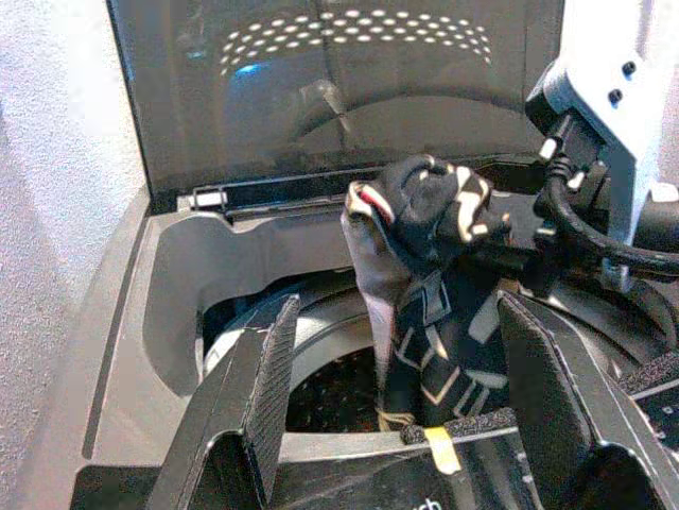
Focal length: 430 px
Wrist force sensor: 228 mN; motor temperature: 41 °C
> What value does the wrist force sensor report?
The wrist force sensor reports 228 mN.
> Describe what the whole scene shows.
A wrist camera looks over two black gripper fingers toward an open top-loading washing machine. A bundle of dark fabric with pale patterns hangs over the drum opening, next to a white and black robotic part on the right. A pale textured wall is visible on the left.
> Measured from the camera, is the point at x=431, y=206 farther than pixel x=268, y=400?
Yes.
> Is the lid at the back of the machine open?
Yes, the dark lid is standing open.
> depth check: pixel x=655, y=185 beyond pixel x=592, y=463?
Yes.
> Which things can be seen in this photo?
In view are a top-loading washing machine with its lid up, dark patterned fabric, black gripper fingers, another robot arm's parts with a cable, and a pale wall.
